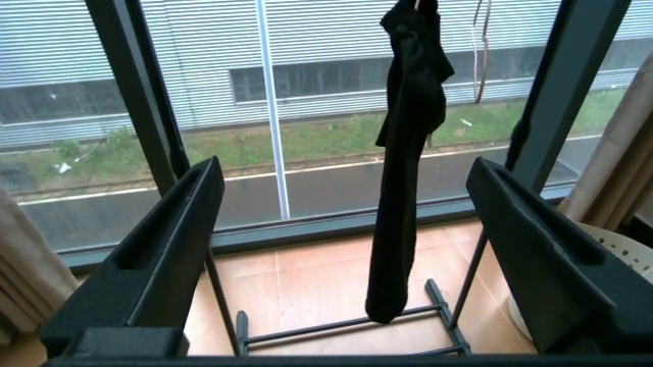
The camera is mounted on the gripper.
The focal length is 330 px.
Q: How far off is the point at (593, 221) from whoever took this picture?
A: Maybe 1.49 meters.
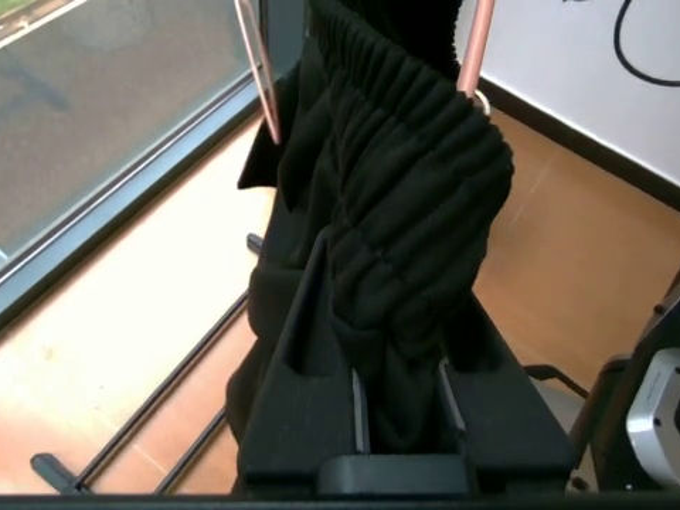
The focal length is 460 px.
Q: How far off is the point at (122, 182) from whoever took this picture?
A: Maybe 1.36 meters.
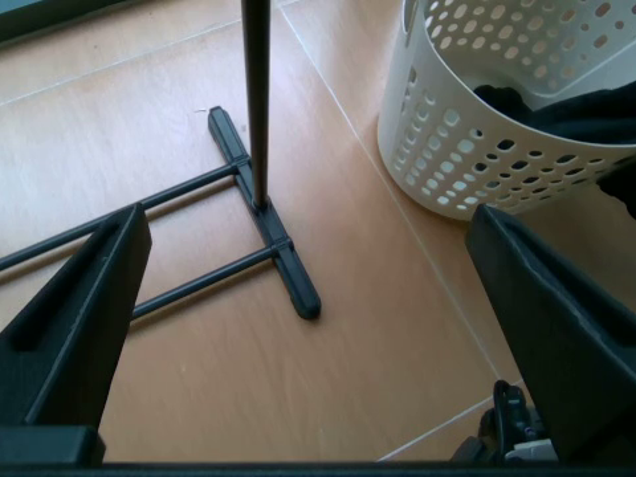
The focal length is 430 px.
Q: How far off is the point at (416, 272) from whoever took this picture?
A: Maybe 0.79 meters.
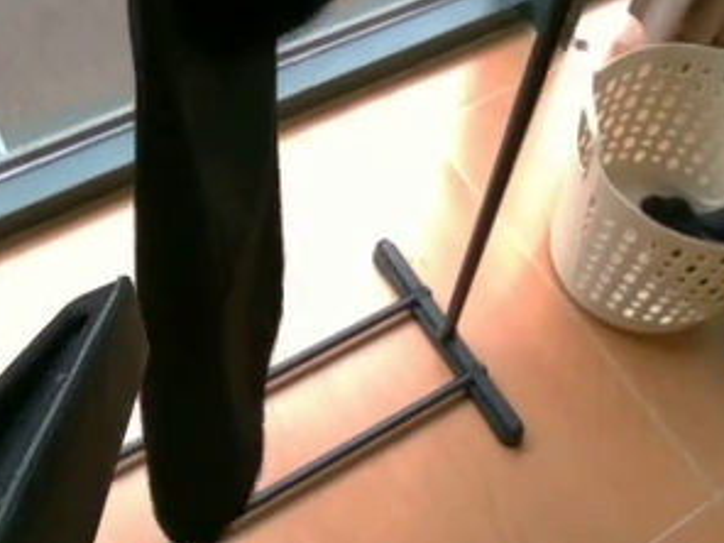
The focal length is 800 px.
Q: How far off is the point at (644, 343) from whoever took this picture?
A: Maybe 1.37 meters.
